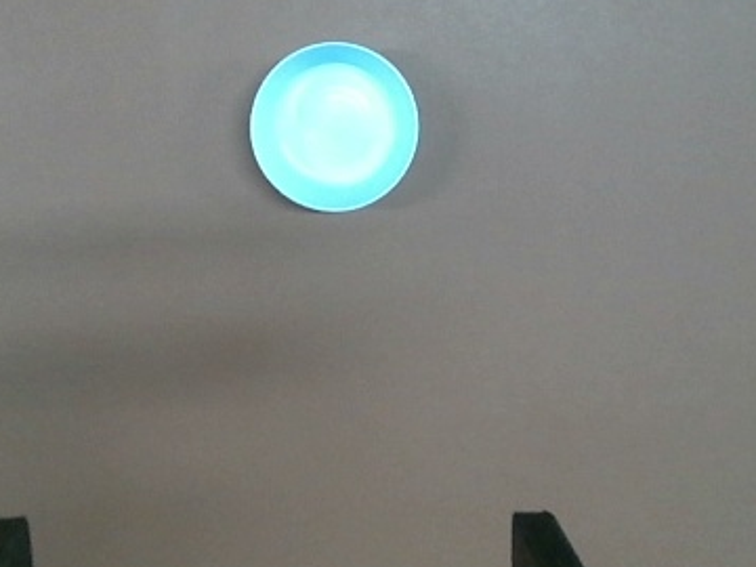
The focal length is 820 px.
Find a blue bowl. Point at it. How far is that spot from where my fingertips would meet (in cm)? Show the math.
Where the fingertips would meet: pixel (273, 528), depth: about 16.4 cm
Blue bowl: pixel (332, 112), depth: about 61.0 cm
Ahead = object depth - fingertip depth = 61.0 - 16.4 = 44.6 cm
Right of the fingertips: about 1.5 cm
Down from the fingertips: about -15.0 cm
Straight-line distance = sqrt(ahead^2 + right^2 + down^2) = sqrt(44.6^2 + 1.5^2 + (-15.0)^2) = 47.1 cm
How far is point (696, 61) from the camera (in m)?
0.60
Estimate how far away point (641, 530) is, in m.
0.66
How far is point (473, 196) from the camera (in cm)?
62.3
